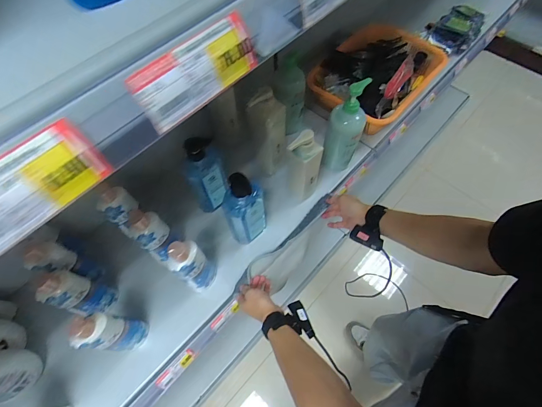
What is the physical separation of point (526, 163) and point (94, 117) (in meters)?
2.73

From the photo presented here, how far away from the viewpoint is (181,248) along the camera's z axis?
53.1cm

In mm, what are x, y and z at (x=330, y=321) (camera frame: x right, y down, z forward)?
(278, 548, 1406)

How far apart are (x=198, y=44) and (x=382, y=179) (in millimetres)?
1566

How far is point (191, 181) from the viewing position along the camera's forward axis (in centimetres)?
67.5

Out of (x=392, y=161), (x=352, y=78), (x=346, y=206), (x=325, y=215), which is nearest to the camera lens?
(x=346, y=206)

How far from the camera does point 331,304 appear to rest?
1418 mm

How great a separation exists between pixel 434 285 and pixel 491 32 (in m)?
1.00

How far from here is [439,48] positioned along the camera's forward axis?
0.94 metres

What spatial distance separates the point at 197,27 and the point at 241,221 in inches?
18.98

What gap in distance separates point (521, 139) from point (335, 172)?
2021 millimetres

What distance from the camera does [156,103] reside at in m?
0.19

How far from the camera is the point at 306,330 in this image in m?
0.57

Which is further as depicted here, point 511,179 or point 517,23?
point 511,179

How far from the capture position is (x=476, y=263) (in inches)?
18.82

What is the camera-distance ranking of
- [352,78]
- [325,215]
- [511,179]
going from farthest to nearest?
[511,179], [352,78], [325,215]

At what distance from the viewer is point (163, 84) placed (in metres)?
0.19

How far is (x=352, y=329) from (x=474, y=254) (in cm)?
97.4

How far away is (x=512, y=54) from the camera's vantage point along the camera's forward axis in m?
1.74

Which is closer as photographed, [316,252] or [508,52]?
[316,252]

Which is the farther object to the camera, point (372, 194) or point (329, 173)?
point (372, 194)

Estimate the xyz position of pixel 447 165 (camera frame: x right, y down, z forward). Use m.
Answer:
(1.355, -0.294, 2.325)

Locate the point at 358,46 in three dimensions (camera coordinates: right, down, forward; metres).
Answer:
(0.274, -0.490, 0.949)
